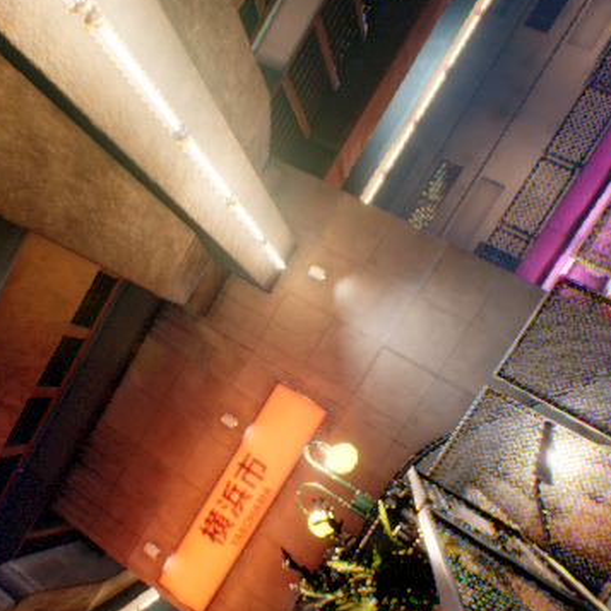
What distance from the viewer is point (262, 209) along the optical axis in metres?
12.1

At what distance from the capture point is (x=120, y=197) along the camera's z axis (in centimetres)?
849

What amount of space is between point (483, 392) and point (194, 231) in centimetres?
699

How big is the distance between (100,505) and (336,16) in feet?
53.8

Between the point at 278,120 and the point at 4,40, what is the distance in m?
13.7

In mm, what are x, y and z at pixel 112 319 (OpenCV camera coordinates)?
(-5878, 428, 16124)

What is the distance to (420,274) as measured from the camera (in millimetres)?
14925

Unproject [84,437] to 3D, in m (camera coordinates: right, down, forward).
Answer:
(-7.06, 4.19, 16.33)

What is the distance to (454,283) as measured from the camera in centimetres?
1476

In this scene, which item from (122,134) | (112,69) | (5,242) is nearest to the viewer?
(112,69)

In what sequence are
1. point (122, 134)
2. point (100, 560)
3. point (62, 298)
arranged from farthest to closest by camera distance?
1. point (100, 560)
2. point (62, 298)
3. point (122, 134)

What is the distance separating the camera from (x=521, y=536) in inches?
205

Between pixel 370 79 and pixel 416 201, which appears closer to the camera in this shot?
pixel 370 79

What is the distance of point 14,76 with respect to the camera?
233 inches

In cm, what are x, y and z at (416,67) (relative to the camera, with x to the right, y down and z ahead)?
(436, -956, 2572)

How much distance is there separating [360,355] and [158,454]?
6370mm

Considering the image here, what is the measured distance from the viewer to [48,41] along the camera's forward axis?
543 centimetres

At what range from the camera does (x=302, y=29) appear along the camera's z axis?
663 inches

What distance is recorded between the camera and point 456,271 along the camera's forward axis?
14.8 m

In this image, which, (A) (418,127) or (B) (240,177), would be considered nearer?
(B) (240,177)

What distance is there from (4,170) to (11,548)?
46.1 feet

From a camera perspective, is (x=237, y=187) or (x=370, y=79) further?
(x=370, y=79)

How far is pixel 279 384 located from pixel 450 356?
4.37m
